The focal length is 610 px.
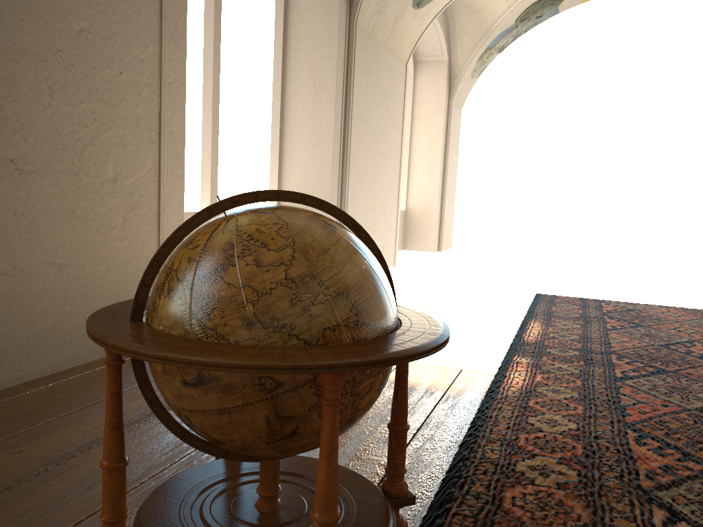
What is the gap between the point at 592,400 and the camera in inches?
177

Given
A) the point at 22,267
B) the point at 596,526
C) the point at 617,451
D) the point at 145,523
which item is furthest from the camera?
the point at 22,267

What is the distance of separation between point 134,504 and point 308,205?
163 centimetres

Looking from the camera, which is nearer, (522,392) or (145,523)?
(145,523)

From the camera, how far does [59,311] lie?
459 cm

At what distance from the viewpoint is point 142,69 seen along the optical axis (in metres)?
5.19

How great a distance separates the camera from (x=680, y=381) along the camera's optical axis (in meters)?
5.14

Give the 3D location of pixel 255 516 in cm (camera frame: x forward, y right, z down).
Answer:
(225, -36, 89)

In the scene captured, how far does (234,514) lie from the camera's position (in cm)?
226

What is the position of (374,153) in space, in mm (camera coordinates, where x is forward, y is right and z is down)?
(11136, 421, -2239)

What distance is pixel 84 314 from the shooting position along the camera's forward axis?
4.83 m

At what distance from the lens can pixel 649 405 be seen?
4.46m

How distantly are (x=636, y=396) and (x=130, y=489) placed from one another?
3.70 meters

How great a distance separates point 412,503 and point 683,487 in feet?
5.21

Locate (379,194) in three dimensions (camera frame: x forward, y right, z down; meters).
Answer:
(11.67, 0.55, -1.56)

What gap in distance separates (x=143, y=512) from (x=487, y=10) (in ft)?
51.8

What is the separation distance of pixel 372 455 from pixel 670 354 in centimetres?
410

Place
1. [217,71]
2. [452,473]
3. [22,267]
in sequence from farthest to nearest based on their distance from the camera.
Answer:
[217,71]
[22,267]
[452,473]

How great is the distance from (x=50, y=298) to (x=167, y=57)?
2.50 metres

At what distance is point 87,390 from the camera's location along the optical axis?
424 cm

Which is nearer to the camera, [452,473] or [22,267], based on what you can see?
[452,473]

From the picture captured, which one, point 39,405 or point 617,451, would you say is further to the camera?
point 39,405

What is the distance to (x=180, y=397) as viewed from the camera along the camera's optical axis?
1926 mm
